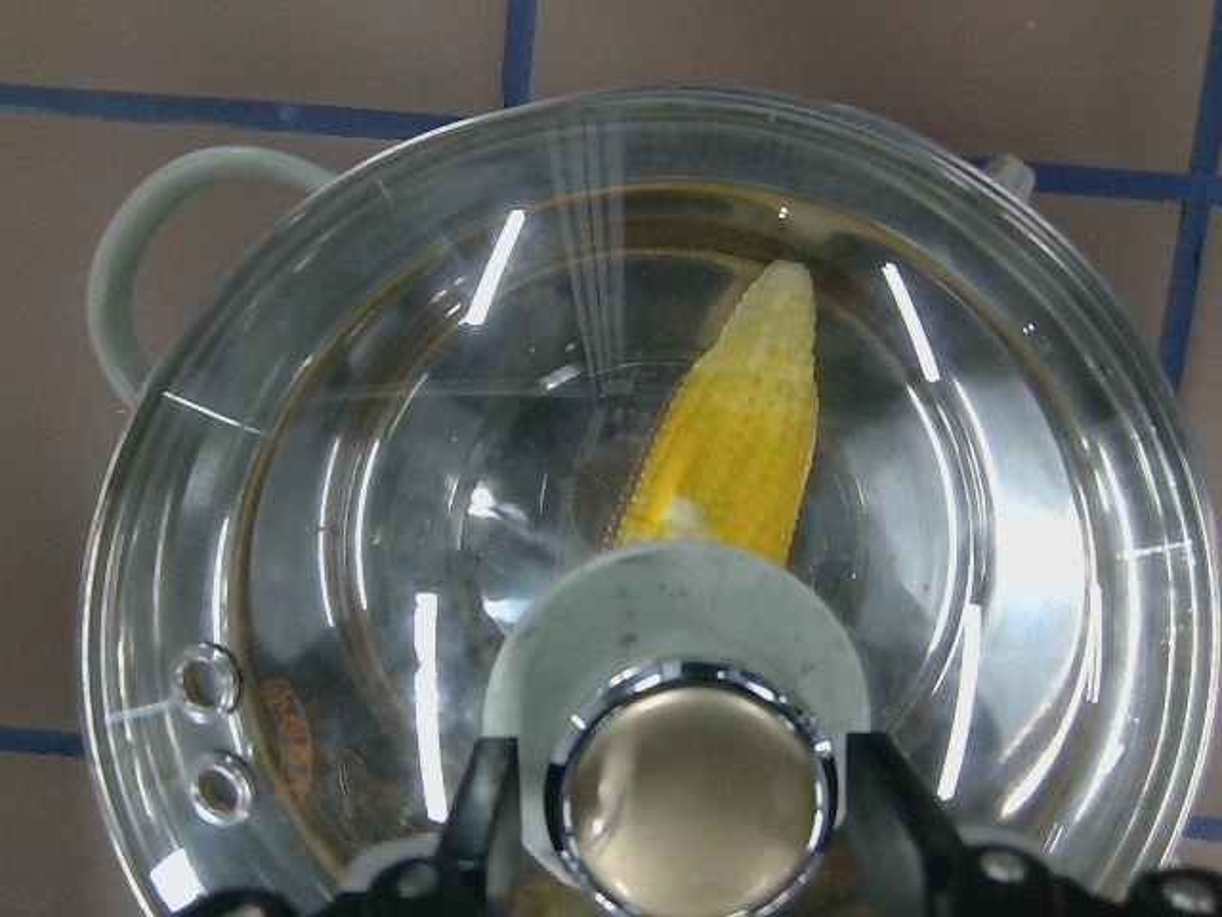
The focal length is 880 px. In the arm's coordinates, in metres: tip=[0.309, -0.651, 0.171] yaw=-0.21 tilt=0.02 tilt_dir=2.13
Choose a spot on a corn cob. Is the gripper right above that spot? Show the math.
Corn cob: at (728, 463)
Spot straight below the gripper: (682, 784)
Gap right in the picture ≈ 0.018 m
Gap up in the picture ≈ 0.051 m
Picture right, in the arm's axes = (cos(yaw), sin(yaw)) = (cos(-0.21), sin(-0.21)) = (0.978, -0.208)
Picture up, in the arm's axes = (-sin(yaw), cos(yaw)) = (0.208, 0.978)
Move = gap right · picture right + gap up · picture up = 0.018 · (0.978, -0.208) + 0.051 · (0.208, 0.978) = (0.028, 0.046) m
Goal = tip + move = (0.309, -0.651) + (0.028, 0.046) = (0.337, -0.605) m
Length of the move = √(0.028² + 0.046²) = 0.054 m
Lined up (within 0.02 m)? 0.054 ≥ 0.02, so no
